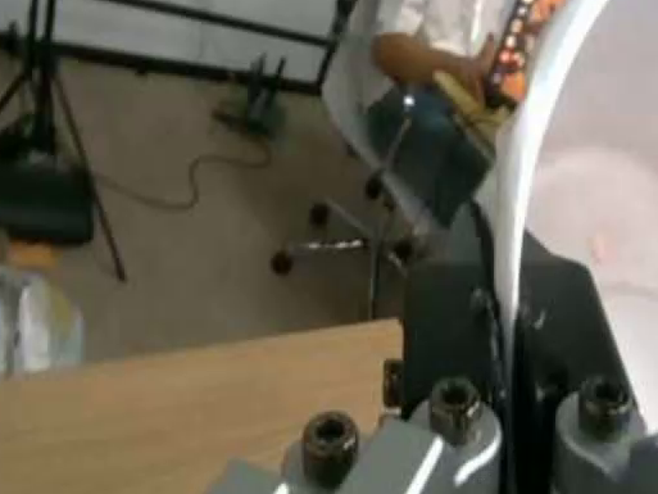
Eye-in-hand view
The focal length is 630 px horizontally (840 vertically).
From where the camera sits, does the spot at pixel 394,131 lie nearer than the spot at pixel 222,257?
yes

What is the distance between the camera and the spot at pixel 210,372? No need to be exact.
approximately 70 centimeters

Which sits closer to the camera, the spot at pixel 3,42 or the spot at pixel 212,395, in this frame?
the spot at pixel 212,395

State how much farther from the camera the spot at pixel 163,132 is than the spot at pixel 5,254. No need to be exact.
approximately 96 centimeters

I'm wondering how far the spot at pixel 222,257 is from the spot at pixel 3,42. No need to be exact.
approximately 117 centimeters

